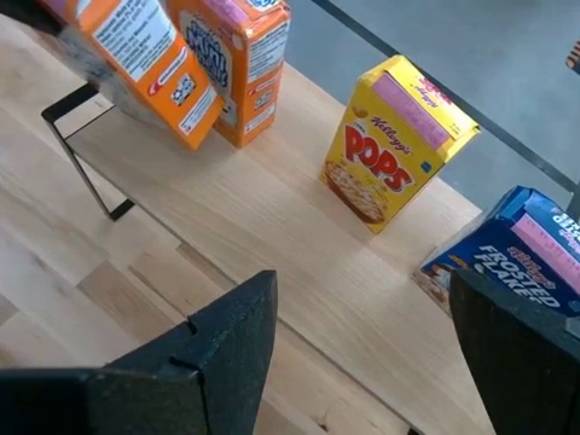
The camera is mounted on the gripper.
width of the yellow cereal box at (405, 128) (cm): 7
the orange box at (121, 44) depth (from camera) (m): 0.18
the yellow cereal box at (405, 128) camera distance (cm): 24
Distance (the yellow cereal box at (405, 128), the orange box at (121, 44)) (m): 0.16
